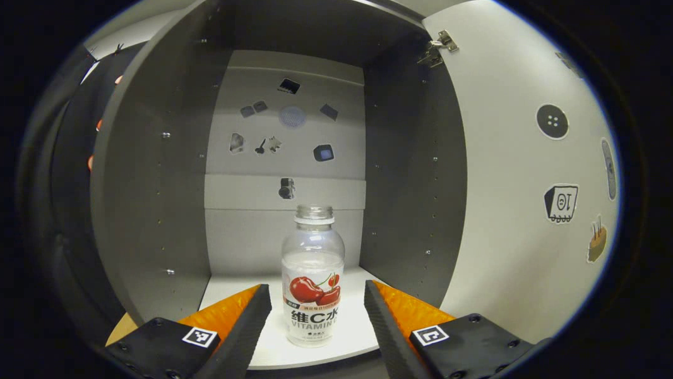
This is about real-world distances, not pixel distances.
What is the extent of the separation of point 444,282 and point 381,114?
0.393 metres

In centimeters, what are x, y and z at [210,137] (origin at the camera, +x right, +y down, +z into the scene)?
(-25.1, -12.3, 33.8)

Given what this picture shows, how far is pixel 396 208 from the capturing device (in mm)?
368

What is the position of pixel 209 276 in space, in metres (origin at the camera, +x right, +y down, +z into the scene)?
(-0.254, 0.202, 0.315)

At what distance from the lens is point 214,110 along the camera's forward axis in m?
0.336

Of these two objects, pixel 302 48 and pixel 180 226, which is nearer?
pixel 180 226

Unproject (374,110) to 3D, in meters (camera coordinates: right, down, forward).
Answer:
(0.094, -0.212, 0.439)

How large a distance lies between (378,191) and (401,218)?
9.6cm

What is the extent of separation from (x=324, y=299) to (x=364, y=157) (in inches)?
15.05

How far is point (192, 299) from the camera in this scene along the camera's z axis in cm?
19.4

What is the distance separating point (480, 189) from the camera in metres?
0.207

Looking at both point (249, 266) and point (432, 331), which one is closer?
point (432, 331)

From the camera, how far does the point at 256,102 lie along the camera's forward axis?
37.8 centimetres

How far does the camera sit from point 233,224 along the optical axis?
0.355 meters

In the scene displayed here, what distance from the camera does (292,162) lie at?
0.410 meters

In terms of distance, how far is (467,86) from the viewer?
0.672 ft

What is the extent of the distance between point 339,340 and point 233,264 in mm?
276

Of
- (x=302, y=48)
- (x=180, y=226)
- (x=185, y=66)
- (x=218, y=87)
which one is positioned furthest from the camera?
(x=302, y=48)

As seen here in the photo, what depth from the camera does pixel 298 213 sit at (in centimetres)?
18.1

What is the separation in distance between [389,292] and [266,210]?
12.60 inches

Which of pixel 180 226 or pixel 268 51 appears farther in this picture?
pixel 268 51

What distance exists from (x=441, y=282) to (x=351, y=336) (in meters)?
0.156

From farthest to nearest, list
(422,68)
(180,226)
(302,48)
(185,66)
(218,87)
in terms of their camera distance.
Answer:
(302,48)
(218,87)
(422,68)
(180,226)
(185,66)
